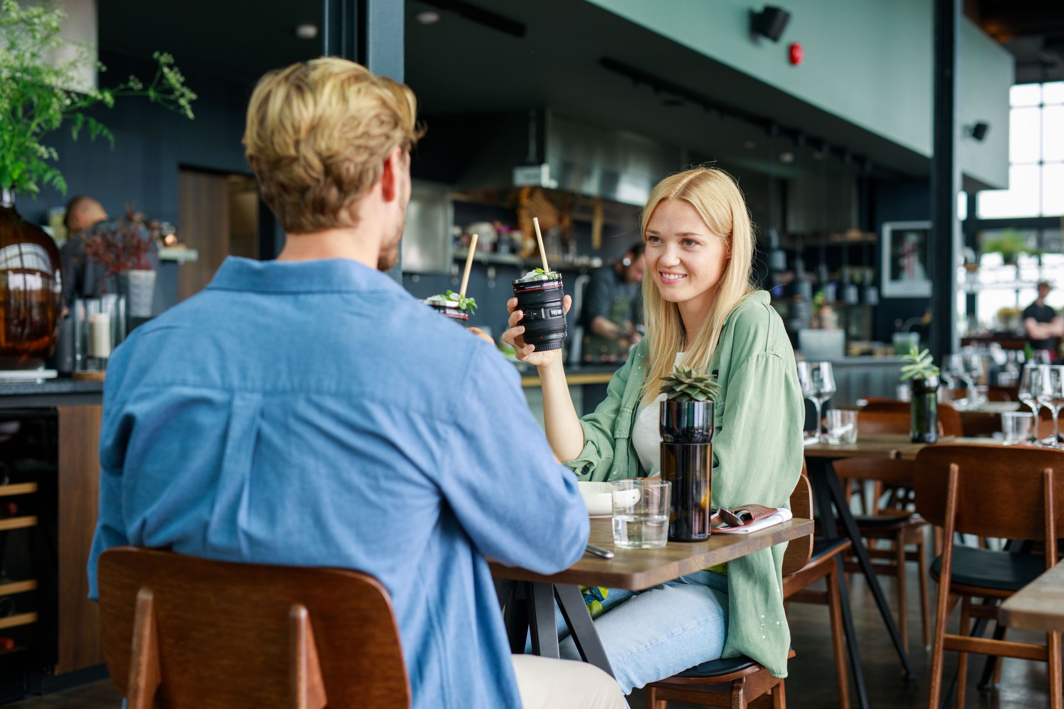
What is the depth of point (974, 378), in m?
5.71
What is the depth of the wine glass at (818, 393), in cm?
360.9
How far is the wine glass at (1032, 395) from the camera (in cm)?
340.2
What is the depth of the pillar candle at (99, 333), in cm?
363.9
